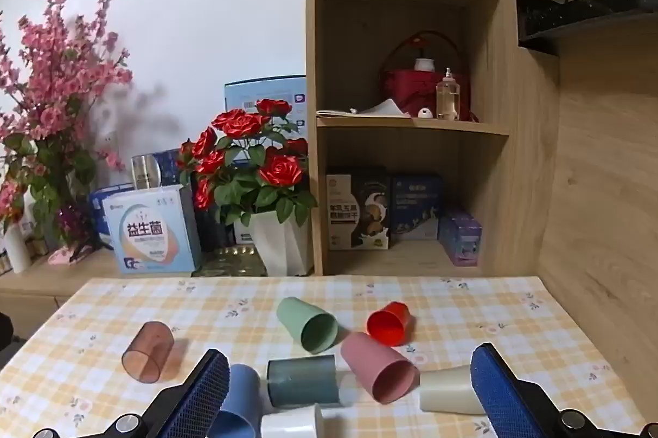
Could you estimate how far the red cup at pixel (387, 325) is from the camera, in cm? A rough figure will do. Estimated at 57 centimetres.
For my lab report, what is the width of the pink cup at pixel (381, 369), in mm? Something like 63 millimetres.
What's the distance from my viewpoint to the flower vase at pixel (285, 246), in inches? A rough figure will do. Depth: 30 inches.
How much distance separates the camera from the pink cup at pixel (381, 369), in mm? It's 407 millimetres away.
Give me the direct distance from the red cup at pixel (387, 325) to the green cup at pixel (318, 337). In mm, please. Around 120 millimetres, point to point.
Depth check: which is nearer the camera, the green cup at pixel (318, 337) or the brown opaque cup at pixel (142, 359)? The brown opaque cup is nearer the lens.
